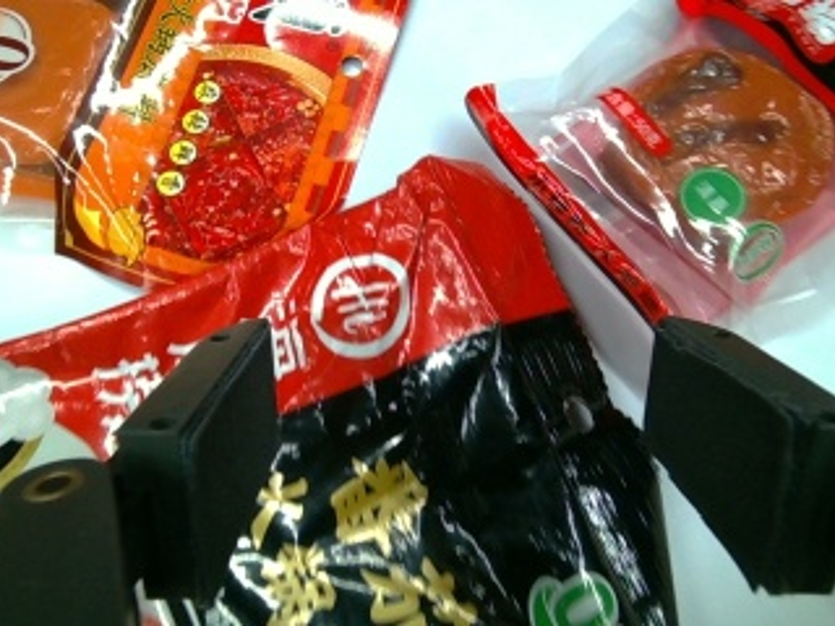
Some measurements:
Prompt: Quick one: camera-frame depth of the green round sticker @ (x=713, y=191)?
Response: That's 6.1 in.

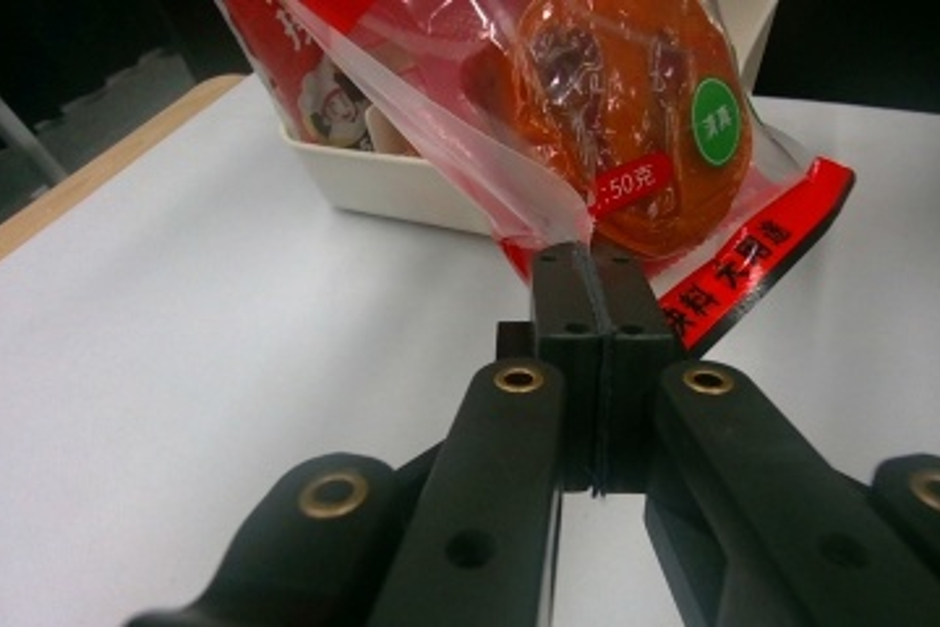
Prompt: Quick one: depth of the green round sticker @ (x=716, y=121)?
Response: That's 5.4 in.

